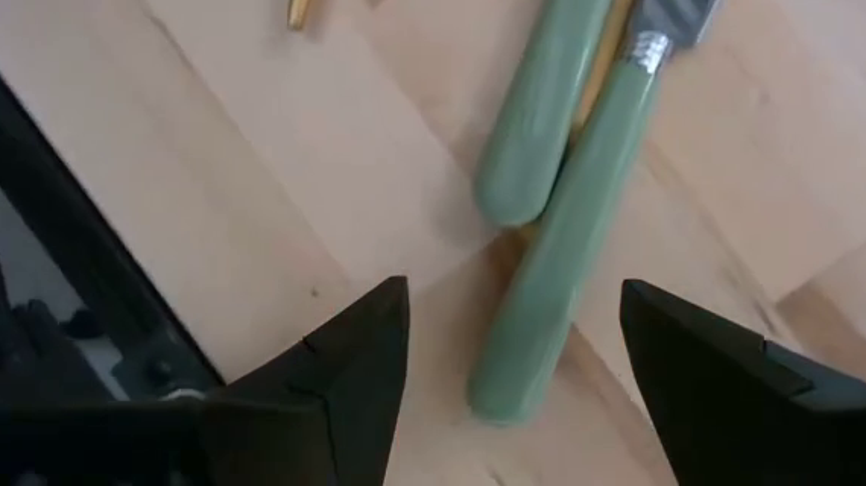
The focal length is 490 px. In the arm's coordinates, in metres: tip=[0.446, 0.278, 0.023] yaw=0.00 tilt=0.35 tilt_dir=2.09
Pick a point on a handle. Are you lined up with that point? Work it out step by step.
Handle: at (527, 138)
Going straight down, the gripper lands at: (536, 279)
Gap right in the picture ≈ -0.003 m
Gap up in the picture ≈ 0.036 m
Picture right, in the arm's axes = (cos(yaw), sin(yaw)) = (cos(0.00), sin(0.00)) = (1.000, 0.000)
Picture up, in the arm's axes = (-sin(yaw), cos(yaw)) = (0.000, 1.000)
Move = gap right · picture right + gap up · picture up = -0.003 · (1.000, 0.000) + 0.036 · (0.000, 1.000) = (-0.003, 0.036) m
Goal = tip + move = (0.446, 0.278) + (-0.003, 0.036) = (0.443, 0.314) m
Distance to move = √((-0.003)² + 0.036²) = 0.036 m
Lined up (within 0.02 m)? 0.036 ≥ 0.02, so no
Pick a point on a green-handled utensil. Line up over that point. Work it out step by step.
Green-handled utensil: at (605, 137)
Going straight down, the gripper lands at: (536, 279)
Gap right in the picture ≈ 0.017 m
Gap up in the picture ≈ 0.037 m
Picture right, in the arm's axes = (cos(yaw), sin(yaw)) = (cos(0.00), sin(0.00)) = (1.000, 0.000)
Picture up, in the arm's axes = (-sin(yaw), cos(yaw)) = (0.000, 1.000)
Move = gap right · picture right + gap up · picture up = 0.017 · (1.000, 0.000) + 0.037 · (0.000, 1.000) = (0.017, 0.037) m
Goal = tip + move = (0.446, 0.278) + (0.017, 0.037) = (0.463, 0.315) m
Distance to move = √(0.017² + 0.037²) = 0.041 m
Lined up before moving (within 0.02 m)? 0.041 ≥ 0.02, so no
